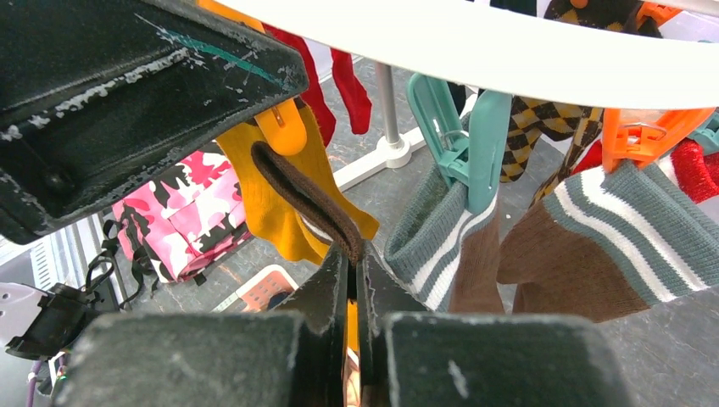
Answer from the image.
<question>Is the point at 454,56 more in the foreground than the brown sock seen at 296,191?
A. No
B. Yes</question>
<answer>B</answer>
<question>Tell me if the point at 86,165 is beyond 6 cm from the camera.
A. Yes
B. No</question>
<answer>A</answer>
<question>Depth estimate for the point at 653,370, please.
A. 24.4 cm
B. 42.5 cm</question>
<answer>B</answer>
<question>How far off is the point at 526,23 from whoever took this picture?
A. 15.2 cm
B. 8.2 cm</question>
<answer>B</answer>
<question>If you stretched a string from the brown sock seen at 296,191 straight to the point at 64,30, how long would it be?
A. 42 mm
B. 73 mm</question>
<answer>B</answer>
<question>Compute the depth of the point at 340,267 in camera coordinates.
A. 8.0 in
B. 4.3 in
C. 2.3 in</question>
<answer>B</answer>
